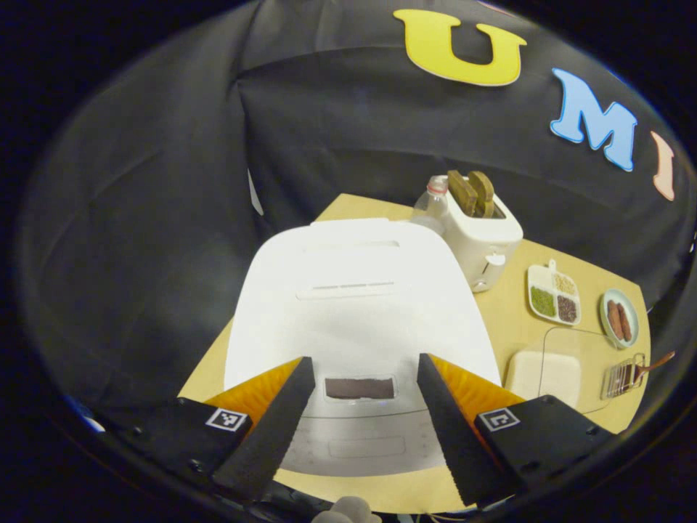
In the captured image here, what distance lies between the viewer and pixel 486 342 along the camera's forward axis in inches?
6.11

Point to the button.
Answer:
[365, 445]

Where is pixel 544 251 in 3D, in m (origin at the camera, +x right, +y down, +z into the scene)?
(0.525, -0.033, 0.461)

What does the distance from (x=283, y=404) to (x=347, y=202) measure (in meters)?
0.570

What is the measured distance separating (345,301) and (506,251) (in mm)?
290

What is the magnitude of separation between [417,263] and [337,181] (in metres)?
0.447

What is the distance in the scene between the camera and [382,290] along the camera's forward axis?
0.211m

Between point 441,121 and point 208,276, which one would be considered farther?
point 208,276

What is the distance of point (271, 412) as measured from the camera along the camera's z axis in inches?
3.12

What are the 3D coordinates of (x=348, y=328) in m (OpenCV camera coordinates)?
(0.000, 0.064, 0.186)

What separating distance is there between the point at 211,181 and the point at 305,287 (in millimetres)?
599

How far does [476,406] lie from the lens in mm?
73

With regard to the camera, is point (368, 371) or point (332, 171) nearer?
point (368, 371)

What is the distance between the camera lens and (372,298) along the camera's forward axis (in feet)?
0.674

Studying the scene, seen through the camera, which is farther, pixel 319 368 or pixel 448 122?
pixel 448 122

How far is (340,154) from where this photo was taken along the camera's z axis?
0.524 m

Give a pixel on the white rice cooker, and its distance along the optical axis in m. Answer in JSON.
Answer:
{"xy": [351, 305], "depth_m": 0.203}

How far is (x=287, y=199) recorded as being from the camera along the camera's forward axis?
2.269 feet

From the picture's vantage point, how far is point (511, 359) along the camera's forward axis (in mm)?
294
